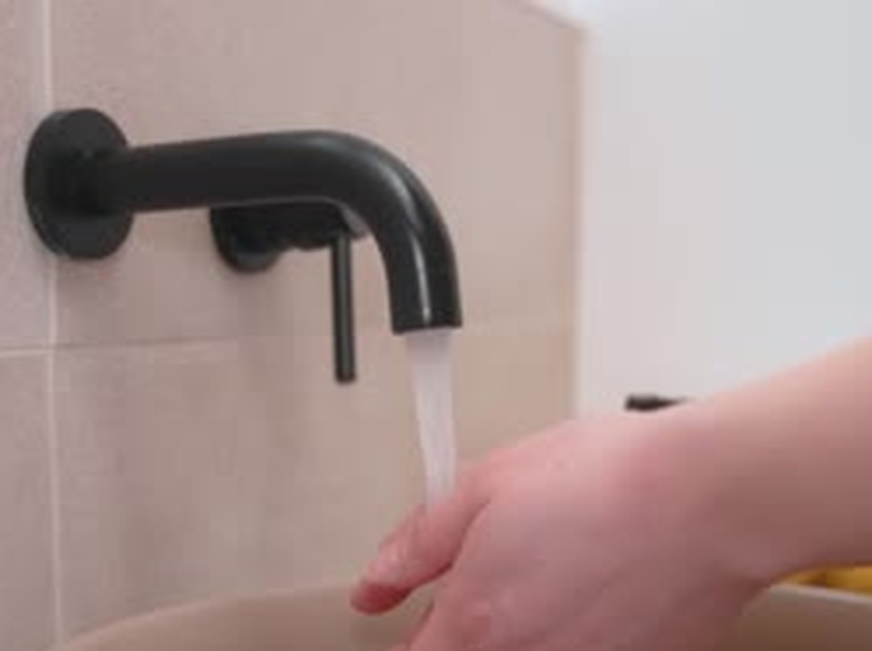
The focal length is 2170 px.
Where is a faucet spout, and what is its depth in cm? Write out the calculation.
Pixel: (250, 180)
Opposite edges: (29, 155), (450, 239)
Size in pixels = √((450 − 29)² + (239 − 155)²) = 429 px
Real size ≈ 15.5 cm
Distance = focal length × real size / size in pixels = 2170 × 15.5 / 429 = 78.4 cm
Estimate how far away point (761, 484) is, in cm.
64.7
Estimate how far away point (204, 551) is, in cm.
94.4
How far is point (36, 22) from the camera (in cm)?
81.6
